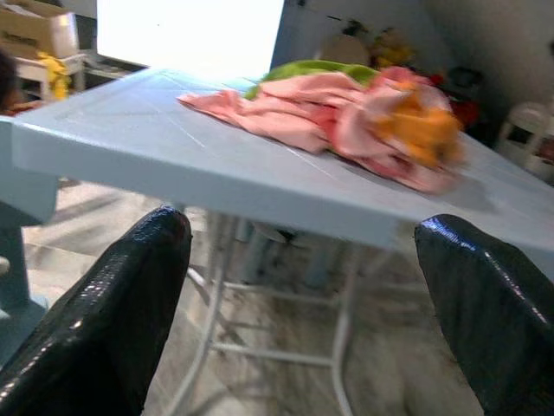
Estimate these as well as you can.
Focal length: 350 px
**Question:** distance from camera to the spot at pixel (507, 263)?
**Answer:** approximately 0.070m

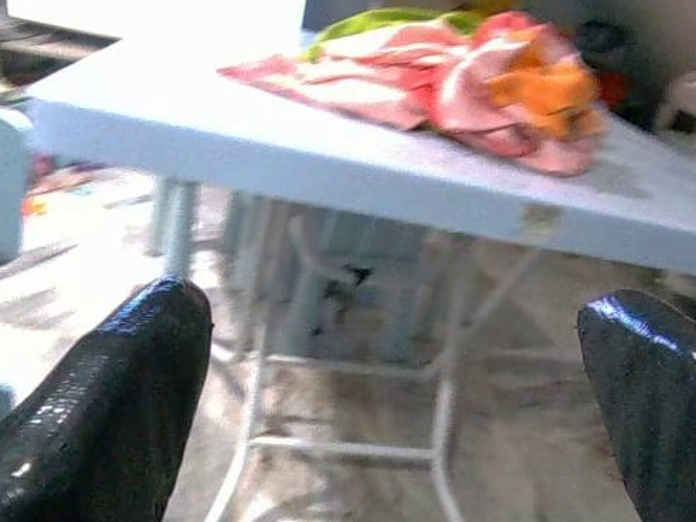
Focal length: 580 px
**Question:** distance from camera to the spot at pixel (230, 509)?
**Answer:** approximately 0.979m

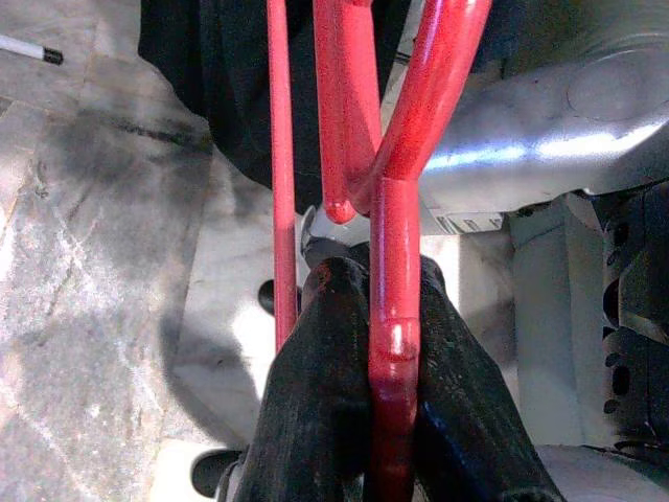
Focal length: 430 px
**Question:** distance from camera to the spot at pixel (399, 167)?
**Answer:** approximately 0.061m

